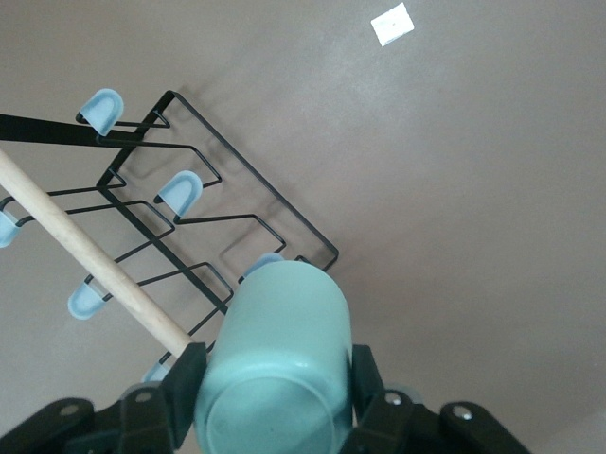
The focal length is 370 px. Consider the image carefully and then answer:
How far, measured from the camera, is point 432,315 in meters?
0.35

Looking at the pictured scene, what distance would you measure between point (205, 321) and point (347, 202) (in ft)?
0.65

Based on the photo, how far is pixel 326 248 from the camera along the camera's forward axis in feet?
1.18

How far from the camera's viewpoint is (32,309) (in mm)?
432

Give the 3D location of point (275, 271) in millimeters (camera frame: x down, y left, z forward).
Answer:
(22, 15, 185)

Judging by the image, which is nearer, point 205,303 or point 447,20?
point 447,20

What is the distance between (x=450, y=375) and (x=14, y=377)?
1.704 feet

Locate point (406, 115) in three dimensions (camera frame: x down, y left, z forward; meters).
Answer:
(-0.101, -0.090, 0.326)

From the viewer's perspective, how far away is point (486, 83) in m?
0.31

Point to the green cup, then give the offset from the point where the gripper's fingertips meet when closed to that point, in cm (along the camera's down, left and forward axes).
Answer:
(276,370), offset (-1.5, -0.2, -4.9)

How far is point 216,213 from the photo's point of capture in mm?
371

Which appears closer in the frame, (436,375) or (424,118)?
(424,118)

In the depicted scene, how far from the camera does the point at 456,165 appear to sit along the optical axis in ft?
1.07

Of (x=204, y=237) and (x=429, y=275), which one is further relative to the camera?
(x=204, y=237)

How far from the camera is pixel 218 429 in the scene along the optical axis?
11.8 centimetres

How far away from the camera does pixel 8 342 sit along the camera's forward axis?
0.45 m

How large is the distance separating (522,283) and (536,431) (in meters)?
0.15

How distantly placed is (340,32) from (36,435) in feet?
1.10
